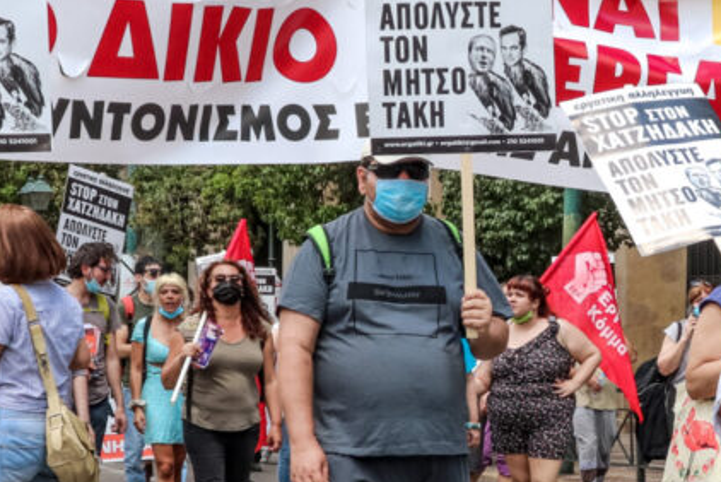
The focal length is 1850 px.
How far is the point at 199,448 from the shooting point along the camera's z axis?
1096 centimetres

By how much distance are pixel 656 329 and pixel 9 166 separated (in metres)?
19.3

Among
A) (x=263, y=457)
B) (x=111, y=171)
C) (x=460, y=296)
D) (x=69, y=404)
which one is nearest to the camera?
(x=460, y=296)

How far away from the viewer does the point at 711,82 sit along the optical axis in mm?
9924

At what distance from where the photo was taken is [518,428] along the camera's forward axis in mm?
11470

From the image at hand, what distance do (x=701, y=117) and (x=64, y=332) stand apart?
284 cm

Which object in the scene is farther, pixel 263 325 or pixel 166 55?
pixel 263 325

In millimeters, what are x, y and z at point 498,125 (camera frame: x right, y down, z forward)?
(524, -441, 7054)

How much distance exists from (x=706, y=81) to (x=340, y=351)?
4.67m

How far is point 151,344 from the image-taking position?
13434mm

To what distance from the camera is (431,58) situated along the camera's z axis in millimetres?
7029

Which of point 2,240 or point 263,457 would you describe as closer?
point 2,240

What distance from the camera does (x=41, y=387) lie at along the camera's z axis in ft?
25.8

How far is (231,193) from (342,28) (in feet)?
72.9

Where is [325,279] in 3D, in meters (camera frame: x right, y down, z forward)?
(-0.11, 0.12, 5.92)

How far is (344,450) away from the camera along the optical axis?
19.0ft

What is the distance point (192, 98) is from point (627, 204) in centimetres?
311

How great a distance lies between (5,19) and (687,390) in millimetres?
3187

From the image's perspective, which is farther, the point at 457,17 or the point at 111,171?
the point at 111,171

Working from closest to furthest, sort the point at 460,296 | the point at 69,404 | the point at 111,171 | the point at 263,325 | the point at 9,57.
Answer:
the point at 460,296 → the point at 9,57 → the point at 69,404 → the point at 263,325 → the point at 111,171

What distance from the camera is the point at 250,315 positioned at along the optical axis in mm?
11233

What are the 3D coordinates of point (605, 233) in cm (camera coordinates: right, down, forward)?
(290, -9, 2177)

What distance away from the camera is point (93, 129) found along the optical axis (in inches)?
375
